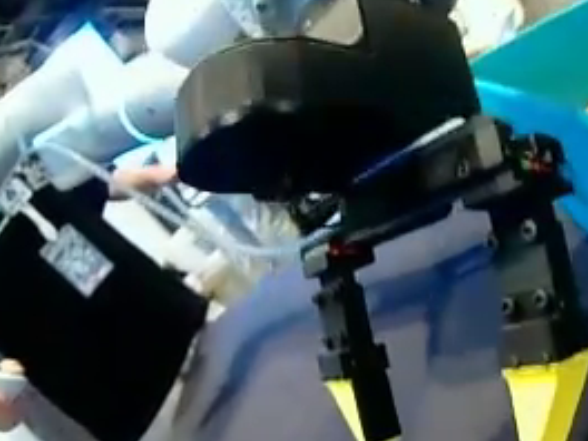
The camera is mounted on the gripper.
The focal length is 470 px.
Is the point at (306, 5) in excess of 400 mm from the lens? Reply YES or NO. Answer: NO
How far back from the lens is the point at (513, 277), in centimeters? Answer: 12.6 cm or so.
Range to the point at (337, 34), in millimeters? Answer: About 159 mm from the camera.
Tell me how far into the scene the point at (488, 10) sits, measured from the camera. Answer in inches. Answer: Around 97.1 in.
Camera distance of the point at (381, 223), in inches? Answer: I'd say 7.3 in.
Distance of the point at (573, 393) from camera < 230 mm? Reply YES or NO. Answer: YES
